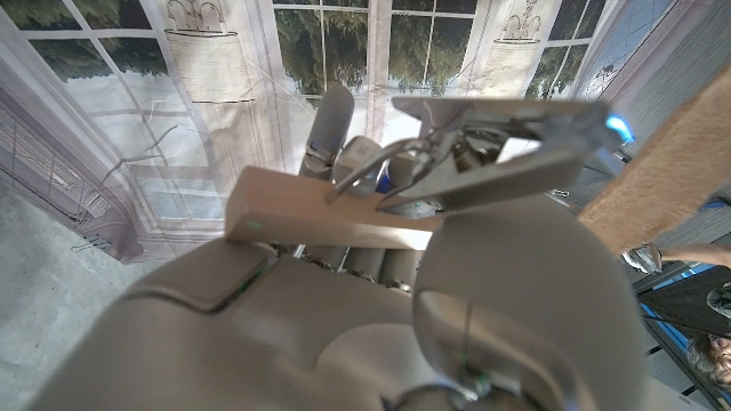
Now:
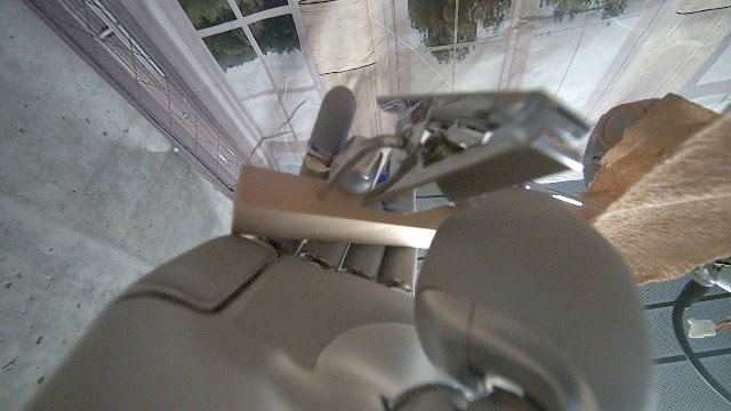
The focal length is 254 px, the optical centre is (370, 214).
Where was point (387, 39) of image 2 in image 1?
[264, 81]
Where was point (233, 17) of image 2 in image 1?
[77, 27]
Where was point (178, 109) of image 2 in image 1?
out of view
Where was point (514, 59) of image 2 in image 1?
[374, 116]
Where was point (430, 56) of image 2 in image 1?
[305, 102]
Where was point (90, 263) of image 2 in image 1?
out of view
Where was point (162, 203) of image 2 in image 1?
out of view
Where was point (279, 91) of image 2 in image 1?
[143, 112]
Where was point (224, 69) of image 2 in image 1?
[63, 78]
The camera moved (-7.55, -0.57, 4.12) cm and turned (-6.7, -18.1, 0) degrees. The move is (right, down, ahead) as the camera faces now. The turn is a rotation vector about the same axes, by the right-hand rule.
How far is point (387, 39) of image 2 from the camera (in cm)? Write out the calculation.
In image 1: (264, 81)
Lens distortion: small, but non-square pixels can throw off triangulation
Depth by eye ≈ 44.2 cm
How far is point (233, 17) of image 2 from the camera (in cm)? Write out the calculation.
In image 1: (77, 27)
Lens distortion: small, but non-square pixels can throw off triangulation
Depth by eye ≈ 42.1 cm
